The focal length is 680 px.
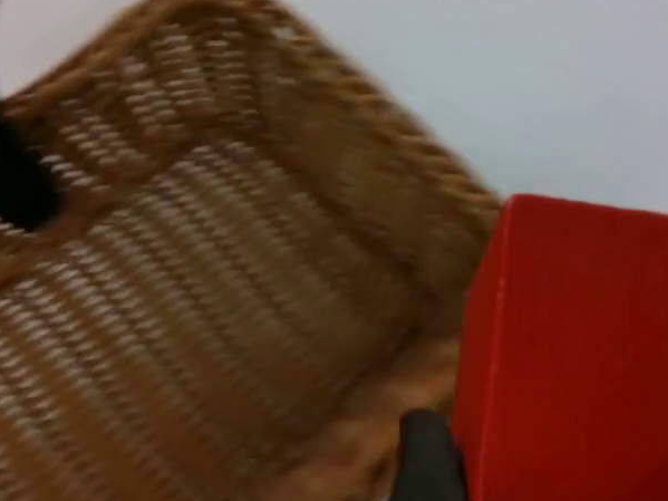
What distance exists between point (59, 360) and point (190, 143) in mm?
140

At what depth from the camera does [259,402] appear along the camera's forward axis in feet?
1.137

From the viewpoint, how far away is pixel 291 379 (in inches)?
13.85

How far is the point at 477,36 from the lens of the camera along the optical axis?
45.2 centimetres

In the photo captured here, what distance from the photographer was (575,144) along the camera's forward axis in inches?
16.63

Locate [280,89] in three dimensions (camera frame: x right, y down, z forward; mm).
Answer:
(-28, -84, 361)

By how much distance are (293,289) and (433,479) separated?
286 millimetres

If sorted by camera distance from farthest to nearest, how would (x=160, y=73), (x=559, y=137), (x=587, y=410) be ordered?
(x=559, y=137) > (x=160, y=73) > (x=587, y=410)

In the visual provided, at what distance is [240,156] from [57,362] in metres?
0.150

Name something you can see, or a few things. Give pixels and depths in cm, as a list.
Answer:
- red block (581, 355): 10.7 cm

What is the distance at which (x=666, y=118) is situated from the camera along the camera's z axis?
434 mm

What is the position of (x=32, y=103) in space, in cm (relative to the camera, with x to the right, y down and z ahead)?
(-13.8, -6.7, 31.7)

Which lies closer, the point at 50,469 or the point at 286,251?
the point at 50,469

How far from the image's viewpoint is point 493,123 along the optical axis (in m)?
0.426

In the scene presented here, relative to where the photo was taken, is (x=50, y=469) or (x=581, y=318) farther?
(x=50, y=469)

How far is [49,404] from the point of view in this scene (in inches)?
13.42

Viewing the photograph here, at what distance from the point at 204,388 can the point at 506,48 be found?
11.37 inches

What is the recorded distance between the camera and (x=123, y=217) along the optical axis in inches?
15.04
